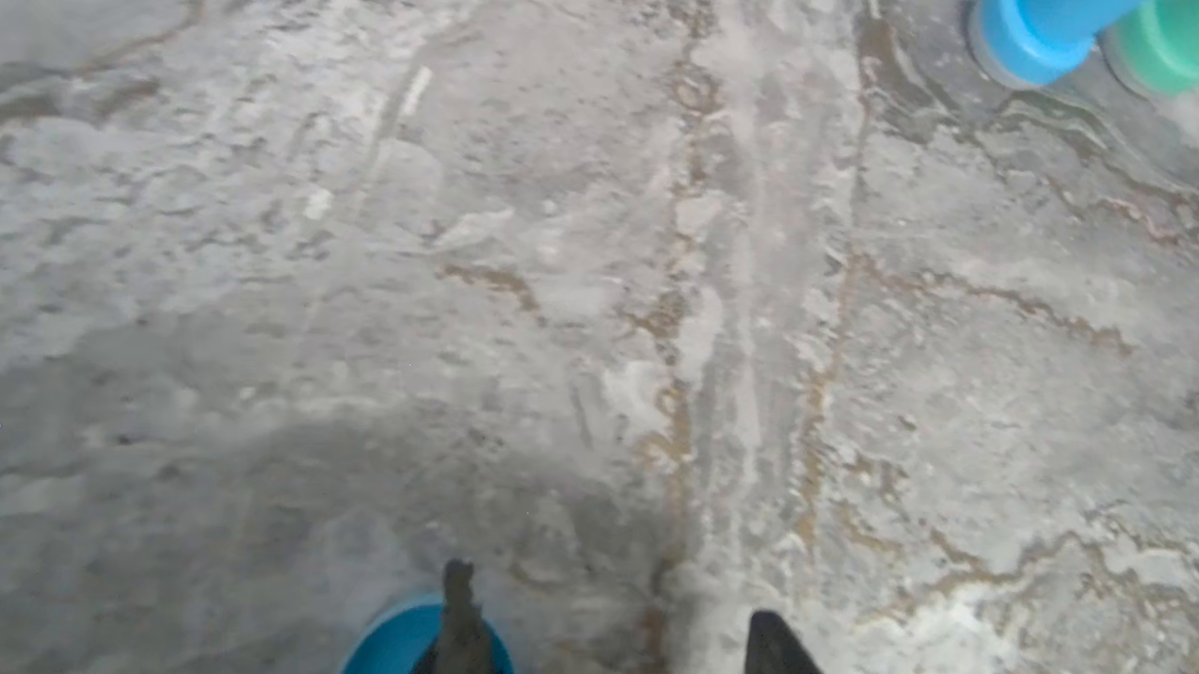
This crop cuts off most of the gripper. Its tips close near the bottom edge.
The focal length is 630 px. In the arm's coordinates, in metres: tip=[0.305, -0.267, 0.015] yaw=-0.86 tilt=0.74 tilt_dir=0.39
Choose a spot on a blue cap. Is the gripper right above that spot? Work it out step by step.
Blue cap: at (380, 672)
Spot straight below the gripper: (609, 638)
Gap right in the image ≈ -0.034 m
Gap up in the image ≈ -0.001 m
Image right, in the arm's axes = (cos(yaw), sin(yaw)) = (cos(-0.86), sin(-0.86)) = (0.652, -0.758)
Image up, in the arm's axes = (-sin(yaw), cos(yaw)) = (0.758, 0.652)
Move = gap right * image right + gap up * image up = -0.034 * (0.652, -0.758) + (-0.001) * (0.758, 0.652) = (-0.023, 0.025) m
New position = tip + move = (0.305, -0.267) + (-0.023, 0.025) = (0.282, -0.242) m
Length of the move = sqrt((-0.023)^2 + 0.025^2) = 0.034 m
Lined up (within 0.02 m)? 0.034 >= 0.02, so no
